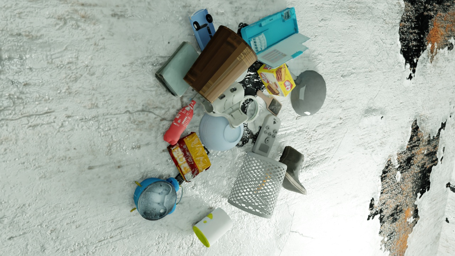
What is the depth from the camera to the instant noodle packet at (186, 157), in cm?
97.0
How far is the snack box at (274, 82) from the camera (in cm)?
108.7
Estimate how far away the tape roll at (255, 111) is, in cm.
108.9
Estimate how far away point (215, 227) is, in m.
1.022
